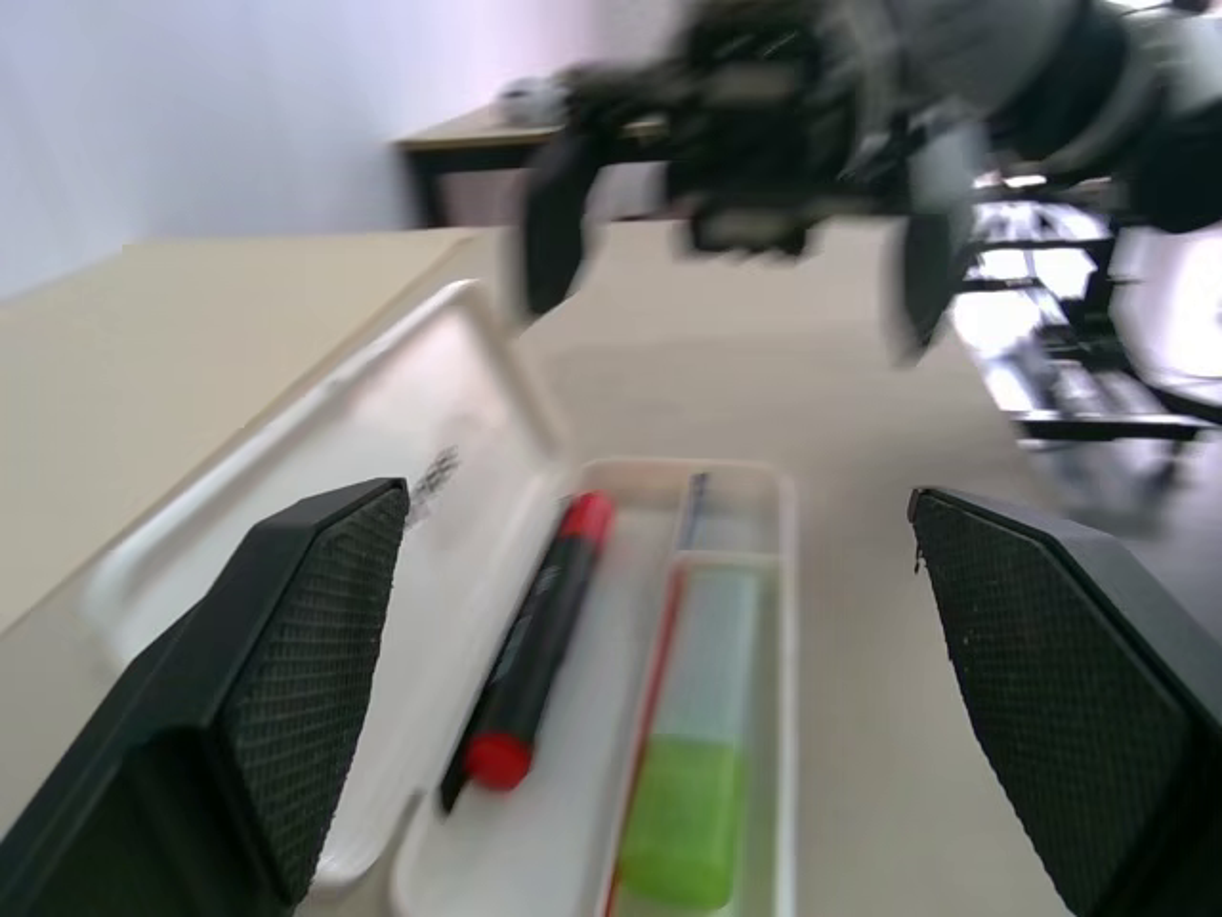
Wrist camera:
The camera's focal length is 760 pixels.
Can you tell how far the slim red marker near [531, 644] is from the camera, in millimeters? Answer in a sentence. Measured from the camera, the slim red marker near [531, 644] is 258mm away.
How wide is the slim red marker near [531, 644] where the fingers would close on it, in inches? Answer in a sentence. The width across the slim red marker near [531, 644] works out to 0.9in.
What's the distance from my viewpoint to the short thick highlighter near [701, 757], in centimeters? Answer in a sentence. The z-distance from the camera to the short thick highlighter near [701, 757] is 21.8cm.
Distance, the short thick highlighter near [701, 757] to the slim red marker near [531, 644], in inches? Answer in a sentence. A string stretched from the short thick highlighter near [701, 757] to the slim red marker near [531, 644] would measure 2.8in.
